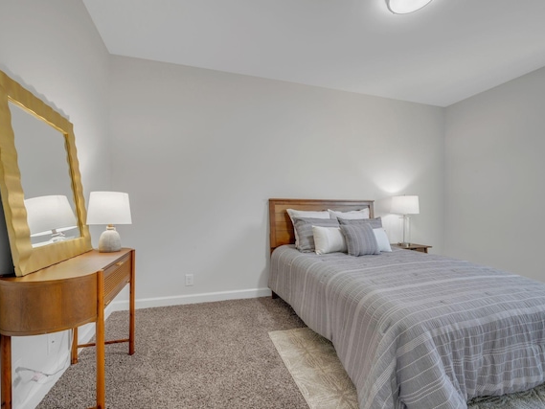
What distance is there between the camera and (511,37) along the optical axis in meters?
2.37

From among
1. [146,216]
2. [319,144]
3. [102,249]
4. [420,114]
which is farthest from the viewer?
[420,114]

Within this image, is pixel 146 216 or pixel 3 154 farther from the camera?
pixel 146 216

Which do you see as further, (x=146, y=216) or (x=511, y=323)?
(x=146, y=216)

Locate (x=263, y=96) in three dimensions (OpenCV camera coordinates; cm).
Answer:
(-12, -132, 297)

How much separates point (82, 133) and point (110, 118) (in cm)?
68

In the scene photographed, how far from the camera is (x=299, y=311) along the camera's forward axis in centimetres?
214

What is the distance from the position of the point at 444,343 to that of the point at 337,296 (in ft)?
1.95

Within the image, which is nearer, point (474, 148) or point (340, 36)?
point (340, 36)

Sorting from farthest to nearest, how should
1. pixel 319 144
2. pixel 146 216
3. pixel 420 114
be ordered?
pixel 420 114
pixel 319 144
pixel 146 216

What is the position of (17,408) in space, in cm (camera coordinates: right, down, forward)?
(-122, 98, 110)

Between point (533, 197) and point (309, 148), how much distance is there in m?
2.61

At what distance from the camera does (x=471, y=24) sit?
218 cm

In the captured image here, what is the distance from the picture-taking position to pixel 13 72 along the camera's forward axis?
112 centimetres

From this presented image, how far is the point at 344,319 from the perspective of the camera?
154cm

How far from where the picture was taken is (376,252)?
251cm

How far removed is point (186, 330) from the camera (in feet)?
6.81

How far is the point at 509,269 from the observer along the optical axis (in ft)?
10.6

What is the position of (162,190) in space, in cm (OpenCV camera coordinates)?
(-120, -15, 257)

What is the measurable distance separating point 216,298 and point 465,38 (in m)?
3.57

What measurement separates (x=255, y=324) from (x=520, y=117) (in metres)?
3.88

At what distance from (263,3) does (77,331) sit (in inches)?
109

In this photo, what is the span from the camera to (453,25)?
2.19 m
